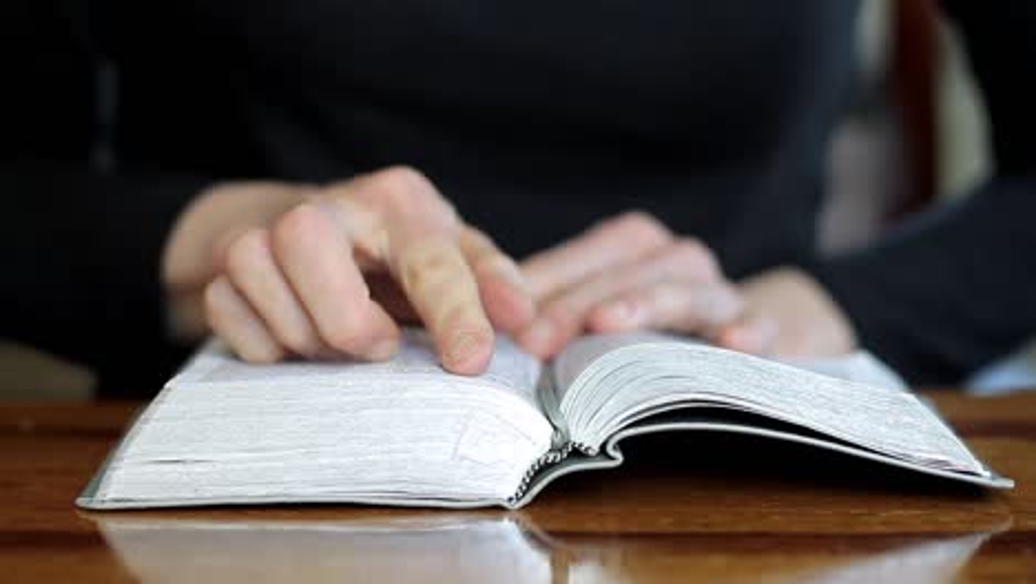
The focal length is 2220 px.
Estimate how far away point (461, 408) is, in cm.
67.0
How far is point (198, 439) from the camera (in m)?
0.673
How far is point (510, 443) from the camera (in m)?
0.657
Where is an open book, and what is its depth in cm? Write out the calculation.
Position in the image: (496, 423)
Opposite edges: (111, 456), (921, 403)
Apparent size = sqrt((921 - 111)**2 + (456 - 403)**2) = 812 px
Actual size ~ 24.5 cm
Distance from the camera = focal length * actual size / apparent size = 2220 * 24.5 / 812 = 67.0 cm
